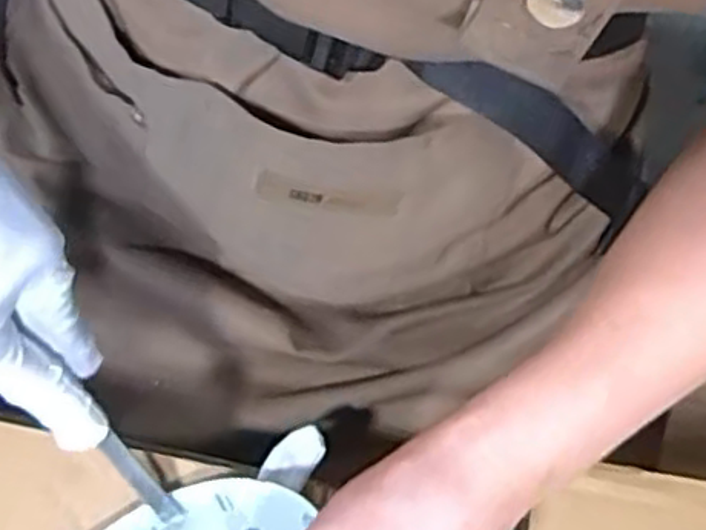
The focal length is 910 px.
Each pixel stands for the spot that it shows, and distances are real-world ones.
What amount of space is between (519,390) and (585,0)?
0.138 m

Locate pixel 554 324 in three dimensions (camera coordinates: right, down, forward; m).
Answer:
(0.102, 0.030, 0.462)

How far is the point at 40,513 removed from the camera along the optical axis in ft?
1.319

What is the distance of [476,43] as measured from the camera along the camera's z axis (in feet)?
0.780

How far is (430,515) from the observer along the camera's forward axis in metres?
0.299

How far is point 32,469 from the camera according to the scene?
0.407 meters

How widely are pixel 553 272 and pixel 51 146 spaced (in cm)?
27.7

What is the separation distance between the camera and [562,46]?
0.233 metres

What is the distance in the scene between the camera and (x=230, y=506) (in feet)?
1.271

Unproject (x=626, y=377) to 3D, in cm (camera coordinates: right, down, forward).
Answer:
(9.2, 3.8, 30.7)

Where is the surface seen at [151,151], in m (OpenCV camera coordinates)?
(-0.089, -0.050, 0.398)

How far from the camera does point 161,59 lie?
362 mm

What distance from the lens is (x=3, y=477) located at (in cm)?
40.8

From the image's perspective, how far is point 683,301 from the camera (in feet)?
1.007

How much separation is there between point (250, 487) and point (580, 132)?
8.01 inches

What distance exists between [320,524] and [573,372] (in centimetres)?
10.0
